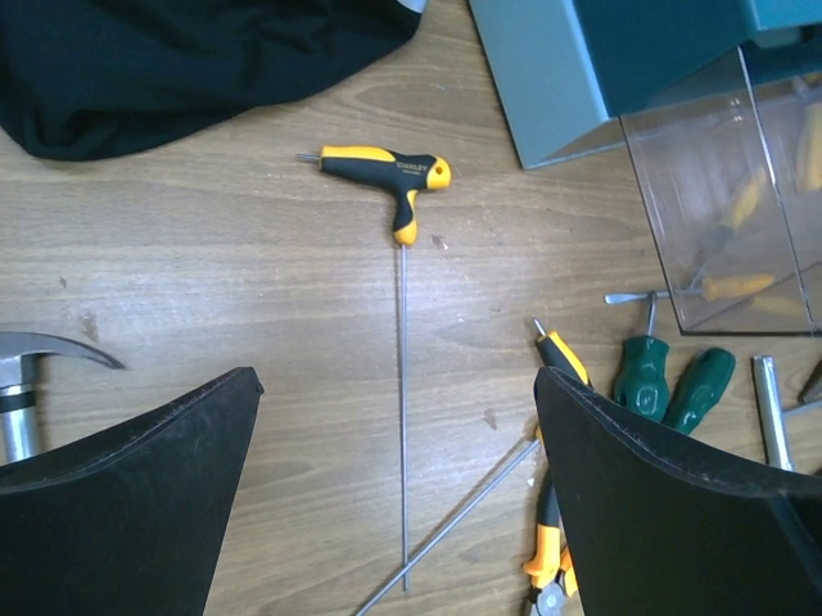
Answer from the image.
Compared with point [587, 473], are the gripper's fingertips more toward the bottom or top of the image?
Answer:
Top.
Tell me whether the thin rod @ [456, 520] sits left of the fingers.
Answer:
No.
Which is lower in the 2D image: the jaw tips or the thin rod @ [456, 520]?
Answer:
The thin rod @ [456, 520].
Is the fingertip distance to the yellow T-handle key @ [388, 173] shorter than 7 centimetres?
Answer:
No.
